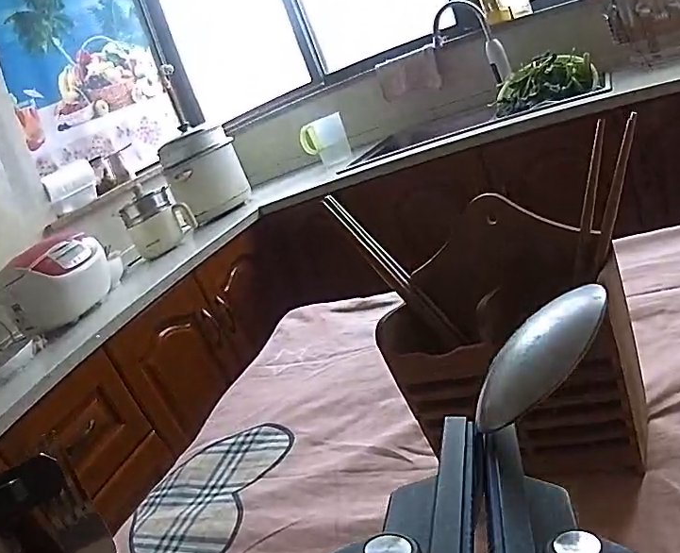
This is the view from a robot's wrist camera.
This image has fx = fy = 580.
<question>Work out how far the fork @ (82, 528) is from the metal spoon @ (544, 349). Say it as you would aloud.</question>
<answer>Eight inches</answer>
<question>Work out how far the surface at (311, 438) is from the surface at (562, 550). Say it as you would aloud.</question>
<answer>Nineteen inches</answer>
<question>Work out how far the surface at (371, 433) is from the surface at (21, 252). Say it as you would aloud.</question>
<answer>Sixty inches</answer>
<question>Work out how far the surface at (30, 117) is from the surface at (461, 379). Say it as you would aloud.</question>
<answer>Eighty inches</answer>
<question>Estimate the extra distance from the camera to the fork @ (82, 528) compared with the metal spoon @ (544, 349). Say it as you would aloud.</question>
<answer>Four inches</answer>
<question>what is distance of the surface at (391, 46) to the camera
Say it as you would aloud.</question>
<answer>Eighty-three inches</answer>
<question>Depth reading at the surface at (30, 117)? Say it as you would aloud.</question>
<answer>Seventy-two inches</answer>
<question>I need to know: is the surface at (21, 252) nearer the camera than the surface at (311, 438) is?</question>
<answer>No</answer>
